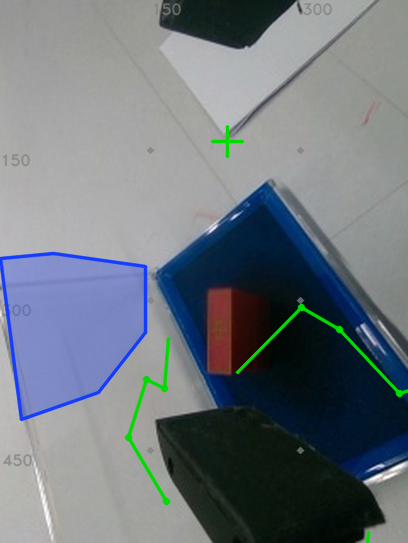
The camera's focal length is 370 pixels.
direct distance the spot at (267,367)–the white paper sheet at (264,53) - 18.2 cm
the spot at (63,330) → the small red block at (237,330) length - 14.4 cm
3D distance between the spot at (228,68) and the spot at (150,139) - 7.0 cm
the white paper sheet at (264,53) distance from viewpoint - 21.6 cm
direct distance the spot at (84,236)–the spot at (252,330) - 16.9 cm
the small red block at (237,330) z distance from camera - 14.4 cm
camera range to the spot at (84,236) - 27.4 cm
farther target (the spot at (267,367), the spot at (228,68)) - the spot at (228,68)
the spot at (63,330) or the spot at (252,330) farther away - the spot at (63,330)
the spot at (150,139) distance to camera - 25.5 cm
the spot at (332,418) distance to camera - 15.7 cm
